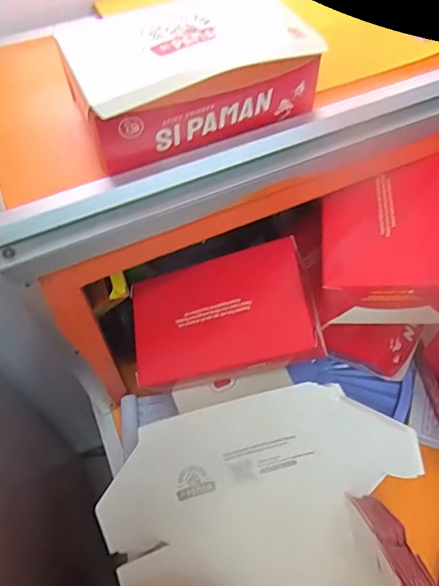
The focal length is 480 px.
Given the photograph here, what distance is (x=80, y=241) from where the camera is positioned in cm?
34.1

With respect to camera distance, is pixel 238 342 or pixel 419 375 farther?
pixel 419 375

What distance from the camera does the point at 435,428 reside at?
0.558 m

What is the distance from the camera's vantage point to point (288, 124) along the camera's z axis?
0.374 meters

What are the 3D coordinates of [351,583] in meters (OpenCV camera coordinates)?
(0.123, 0.270, 0.449)

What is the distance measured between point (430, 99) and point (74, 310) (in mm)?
348

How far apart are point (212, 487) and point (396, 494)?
206mm

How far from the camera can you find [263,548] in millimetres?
470

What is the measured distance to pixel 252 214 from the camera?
0.404 m

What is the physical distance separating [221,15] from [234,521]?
446mm

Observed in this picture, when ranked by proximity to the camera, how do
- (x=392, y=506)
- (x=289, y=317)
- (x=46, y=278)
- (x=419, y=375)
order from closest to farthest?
(x=46, y=278) → (x=289, y=317) → (x=392, y=506) → (x=419, y=375)

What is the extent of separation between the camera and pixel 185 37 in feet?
1.117

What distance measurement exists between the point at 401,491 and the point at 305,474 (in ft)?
0.421

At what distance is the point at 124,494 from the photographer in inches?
17.97

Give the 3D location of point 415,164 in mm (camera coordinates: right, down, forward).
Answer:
(182, -119, 441)

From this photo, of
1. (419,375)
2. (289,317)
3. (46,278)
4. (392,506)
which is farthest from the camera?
(419,375)

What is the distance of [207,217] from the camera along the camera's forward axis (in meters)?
0.385

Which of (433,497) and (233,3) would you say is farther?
(433,497)

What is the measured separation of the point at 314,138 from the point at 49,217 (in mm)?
210

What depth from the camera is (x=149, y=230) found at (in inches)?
14.38

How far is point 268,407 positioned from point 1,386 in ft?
1.964

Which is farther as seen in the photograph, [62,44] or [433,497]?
[433,497]

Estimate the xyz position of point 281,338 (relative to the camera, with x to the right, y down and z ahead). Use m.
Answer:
(0.056, 0.041, 0.435)
